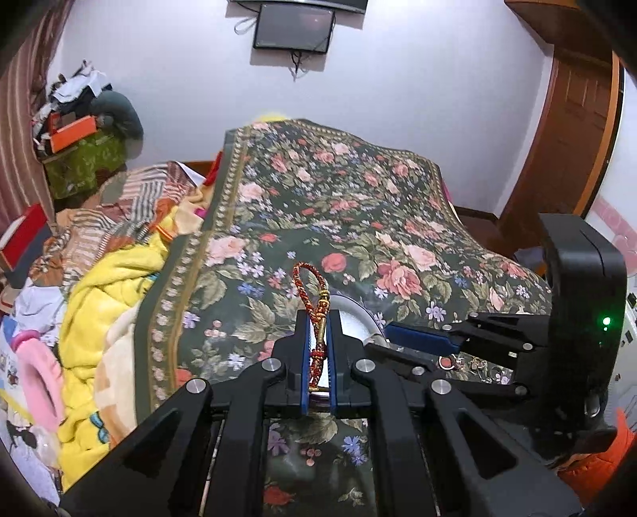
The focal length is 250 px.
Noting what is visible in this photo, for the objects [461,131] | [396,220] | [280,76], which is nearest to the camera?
[396,220]

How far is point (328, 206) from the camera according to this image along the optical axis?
19.68 inches

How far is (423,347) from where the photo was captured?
6.11 inches

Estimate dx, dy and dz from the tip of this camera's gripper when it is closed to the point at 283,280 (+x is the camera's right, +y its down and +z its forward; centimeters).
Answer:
(-3.8, -0.9, 12.7)

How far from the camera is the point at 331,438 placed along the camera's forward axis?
14.8 centimetres

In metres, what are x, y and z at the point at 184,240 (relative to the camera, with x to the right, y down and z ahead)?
(-0.181, -0.021, 0.294)

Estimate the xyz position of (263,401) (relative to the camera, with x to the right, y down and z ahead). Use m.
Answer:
(-0.017, 0.043, 0.062)

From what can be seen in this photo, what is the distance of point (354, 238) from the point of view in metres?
0.31

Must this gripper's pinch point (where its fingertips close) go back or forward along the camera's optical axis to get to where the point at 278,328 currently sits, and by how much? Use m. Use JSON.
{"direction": "forward", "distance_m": 0.090}

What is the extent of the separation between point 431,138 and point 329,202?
1.37m

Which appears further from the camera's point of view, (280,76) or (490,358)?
(280,76)

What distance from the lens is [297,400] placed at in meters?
0.07

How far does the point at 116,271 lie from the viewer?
26.2 cm

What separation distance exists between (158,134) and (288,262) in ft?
4.87

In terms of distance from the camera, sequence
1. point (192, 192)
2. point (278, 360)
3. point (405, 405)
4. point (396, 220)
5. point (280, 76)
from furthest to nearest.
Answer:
1. point (280, 76)
2. point (192, 192)
3. point (396, 220)
4. point (278, 360)
5. point (405, 405)

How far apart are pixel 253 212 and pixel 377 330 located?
338mm

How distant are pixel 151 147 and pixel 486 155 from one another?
8.049 feet

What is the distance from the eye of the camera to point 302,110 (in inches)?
48.44

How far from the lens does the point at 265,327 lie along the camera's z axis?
21.5 cm

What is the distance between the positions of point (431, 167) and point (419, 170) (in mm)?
84

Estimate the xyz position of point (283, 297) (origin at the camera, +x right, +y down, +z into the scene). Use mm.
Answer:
(-36, 42, 243)

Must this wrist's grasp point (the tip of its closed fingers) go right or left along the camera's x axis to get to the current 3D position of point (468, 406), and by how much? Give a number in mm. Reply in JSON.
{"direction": "right", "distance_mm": 44}

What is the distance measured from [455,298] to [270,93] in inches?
53.83

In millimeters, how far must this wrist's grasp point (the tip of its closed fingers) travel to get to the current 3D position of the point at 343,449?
112

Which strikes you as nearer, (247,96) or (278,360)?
(278,360)

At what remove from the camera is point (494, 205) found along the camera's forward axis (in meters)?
1.90

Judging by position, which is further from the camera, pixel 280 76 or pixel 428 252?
pixel 280 76
